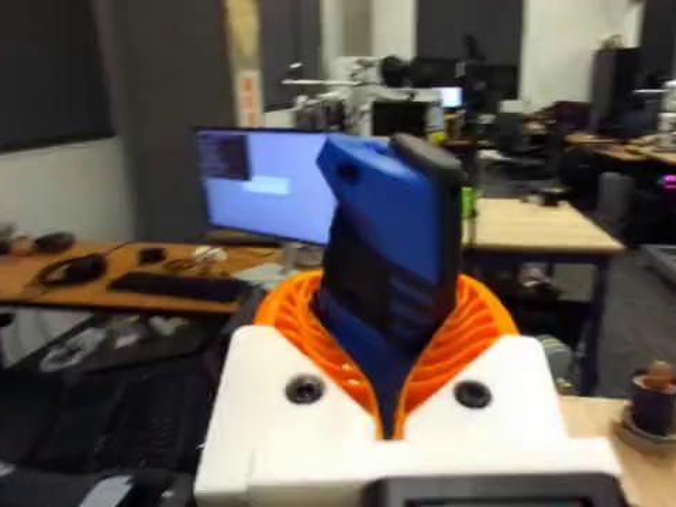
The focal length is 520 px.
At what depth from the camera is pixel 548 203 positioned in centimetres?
283.7

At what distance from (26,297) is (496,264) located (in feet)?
6.452

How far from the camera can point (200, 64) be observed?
2.784 metres

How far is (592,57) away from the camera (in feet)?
19.467

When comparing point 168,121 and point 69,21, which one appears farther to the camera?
point 168,121

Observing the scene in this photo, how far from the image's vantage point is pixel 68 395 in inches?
37.06

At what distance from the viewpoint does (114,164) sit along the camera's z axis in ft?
9.469

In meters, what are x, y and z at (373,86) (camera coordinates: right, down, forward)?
(0.380, -1.753, 5.365)

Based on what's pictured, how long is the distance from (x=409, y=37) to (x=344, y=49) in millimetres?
839

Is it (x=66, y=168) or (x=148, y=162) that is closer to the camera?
(x=66, y=168)

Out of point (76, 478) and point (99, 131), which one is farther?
point (99, 131)

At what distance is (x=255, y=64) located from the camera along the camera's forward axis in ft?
10.033

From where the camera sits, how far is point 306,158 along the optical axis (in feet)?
4.941

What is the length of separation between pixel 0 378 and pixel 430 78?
542.8cm

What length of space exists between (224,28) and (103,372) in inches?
86.99

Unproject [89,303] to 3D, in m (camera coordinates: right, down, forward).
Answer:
(-0.691, 0.139, 1.488)

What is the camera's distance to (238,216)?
1694 millimetres
